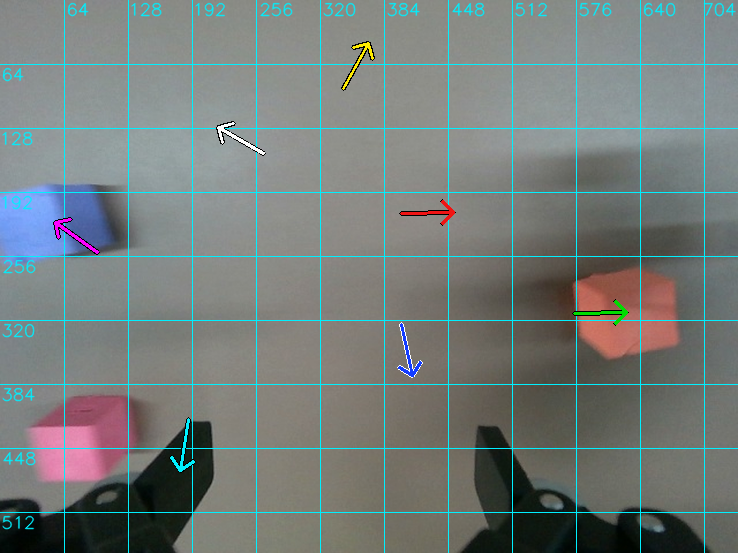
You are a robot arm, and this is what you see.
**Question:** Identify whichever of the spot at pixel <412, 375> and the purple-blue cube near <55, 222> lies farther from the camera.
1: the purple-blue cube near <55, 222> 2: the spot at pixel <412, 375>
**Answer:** 2

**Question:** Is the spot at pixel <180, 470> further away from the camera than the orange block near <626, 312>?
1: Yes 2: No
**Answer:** 2

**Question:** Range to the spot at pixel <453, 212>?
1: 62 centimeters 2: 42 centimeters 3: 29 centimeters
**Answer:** 2

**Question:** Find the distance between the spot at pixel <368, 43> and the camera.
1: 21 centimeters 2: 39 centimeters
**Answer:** 2

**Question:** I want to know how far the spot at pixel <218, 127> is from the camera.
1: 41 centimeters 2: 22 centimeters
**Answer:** 1

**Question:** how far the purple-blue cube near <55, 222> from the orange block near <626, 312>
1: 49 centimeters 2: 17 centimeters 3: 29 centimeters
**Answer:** 1

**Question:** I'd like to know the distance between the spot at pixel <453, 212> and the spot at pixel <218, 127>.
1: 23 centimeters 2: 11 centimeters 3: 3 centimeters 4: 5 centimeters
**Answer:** 1

